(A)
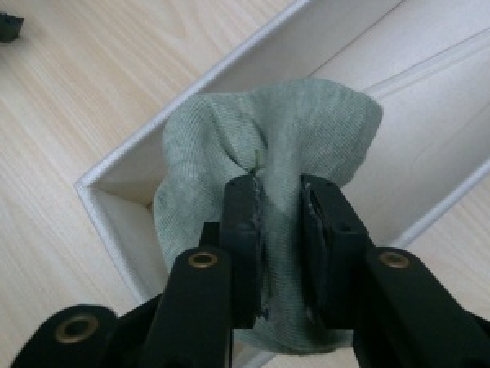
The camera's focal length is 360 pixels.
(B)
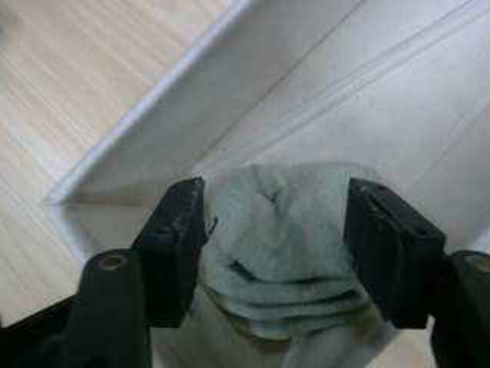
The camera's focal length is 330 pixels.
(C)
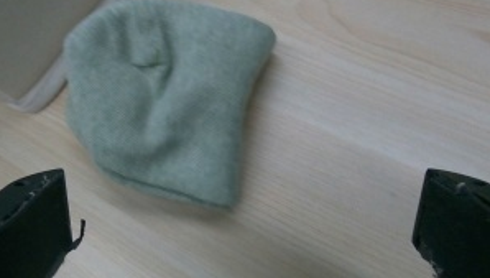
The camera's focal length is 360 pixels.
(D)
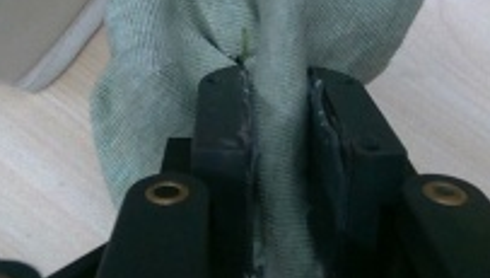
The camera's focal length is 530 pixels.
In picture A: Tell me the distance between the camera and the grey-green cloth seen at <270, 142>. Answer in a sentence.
I'd estimate 11.1 centimeters.

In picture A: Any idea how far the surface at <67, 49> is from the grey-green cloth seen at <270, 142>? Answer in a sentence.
It's about 22.5 centimeters.

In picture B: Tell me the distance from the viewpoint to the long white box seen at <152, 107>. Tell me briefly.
Depth: 10.4 centimeters.

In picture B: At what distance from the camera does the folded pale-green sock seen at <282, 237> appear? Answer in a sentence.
The camera is 16.6 centimeters from the folded pale-green sock seen at <282, 237>.

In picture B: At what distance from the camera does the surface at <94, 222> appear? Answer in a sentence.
Its depth is about 11.1 centimeters.

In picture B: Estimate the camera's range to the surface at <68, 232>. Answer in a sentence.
It's 9.7 centimeters away.

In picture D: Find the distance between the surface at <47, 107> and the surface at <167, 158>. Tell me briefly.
Just about 13.0 centimeters.

